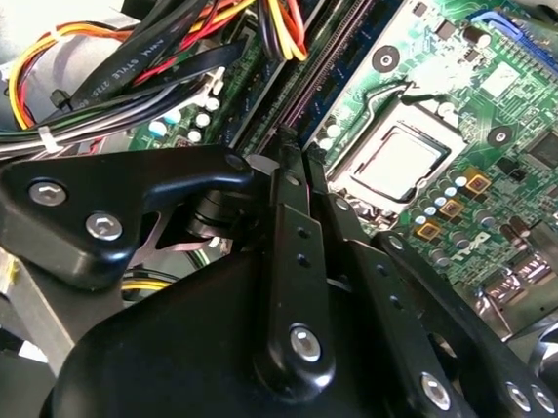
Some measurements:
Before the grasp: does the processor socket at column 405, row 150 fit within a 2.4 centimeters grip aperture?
Nope
